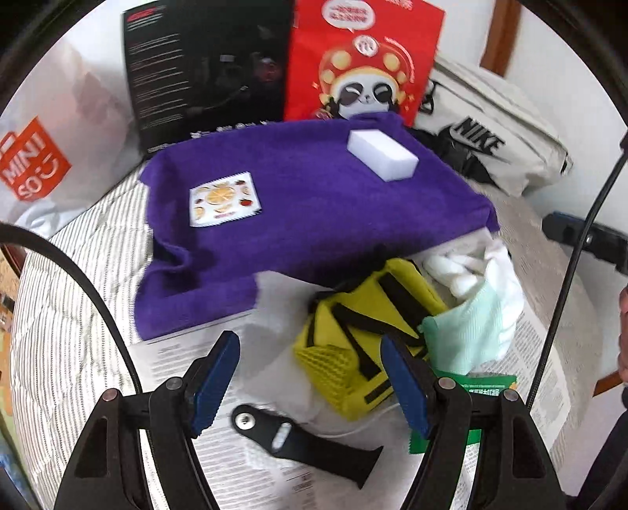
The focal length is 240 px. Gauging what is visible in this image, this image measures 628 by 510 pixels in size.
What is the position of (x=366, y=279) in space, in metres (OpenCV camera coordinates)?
(0.038, 0.005, 0.162)

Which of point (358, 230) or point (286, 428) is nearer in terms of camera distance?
point (286, 428)

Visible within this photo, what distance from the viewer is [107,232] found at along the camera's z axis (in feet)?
0.620

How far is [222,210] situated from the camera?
0.203 m

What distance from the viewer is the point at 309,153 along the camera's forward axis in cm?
27.3

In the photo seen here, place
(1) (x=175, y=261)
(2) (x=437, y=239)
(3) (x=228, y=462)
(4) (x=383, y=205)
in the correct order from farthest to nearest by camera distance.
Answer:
(4) (x=383, y=205), (2) (x=437, y=239), (1) (x=175, y=261), (3) (x=228, y=462)

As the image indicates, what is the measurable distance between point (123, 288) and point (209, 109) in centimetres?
24.2

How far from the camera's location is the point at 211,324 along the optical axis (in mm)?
150

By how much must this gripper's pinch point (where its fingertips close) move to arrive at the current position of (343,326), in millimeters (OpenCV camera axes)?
(20, -2, 10)

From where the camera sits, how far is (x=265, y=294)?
12.4cm

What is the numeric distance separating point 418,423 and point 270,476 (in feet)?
0.326

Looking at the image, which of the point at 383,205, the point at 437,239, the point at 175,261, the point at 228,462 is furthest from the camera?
the point at 383,205

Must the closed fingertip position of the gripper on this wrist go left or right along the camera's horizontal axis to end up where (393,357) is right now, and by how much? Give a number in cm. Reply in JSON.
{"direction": "right", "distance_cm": 3.6}

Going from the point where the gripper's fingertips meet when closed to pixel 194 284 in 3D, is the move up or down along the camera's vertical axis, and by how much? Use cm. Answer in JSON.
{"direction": "up", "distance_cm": 2.6}

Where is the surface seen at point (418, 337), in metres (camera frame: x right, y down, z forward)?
(0.071, 0.043, 0.144)

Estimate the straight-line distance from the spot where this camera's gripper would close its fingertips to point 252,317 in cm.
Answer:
4.7

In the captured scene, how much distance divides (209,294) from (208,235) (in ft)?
0.264

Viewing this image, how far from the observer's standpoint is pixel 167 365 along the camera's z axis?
0.425ft

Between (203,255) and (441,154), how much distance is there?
39.4cm

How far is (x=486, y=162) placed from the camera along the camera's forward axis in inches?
12.24

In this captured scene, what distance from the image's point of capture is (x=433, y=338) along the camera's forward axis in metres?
0.120

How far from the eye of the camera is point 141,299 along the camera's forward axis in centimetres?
12.3

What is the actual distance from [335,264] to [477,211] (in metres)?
0.172

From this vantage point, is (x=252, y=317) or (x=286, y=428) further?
(x=252, y=317)

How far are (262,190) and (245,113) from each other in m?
0.147

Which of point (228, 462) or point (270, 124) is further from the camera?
point (270, 124)

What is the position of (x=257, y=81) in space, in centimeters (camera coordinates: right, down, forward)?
(-6.8, -24.6, 23.4)
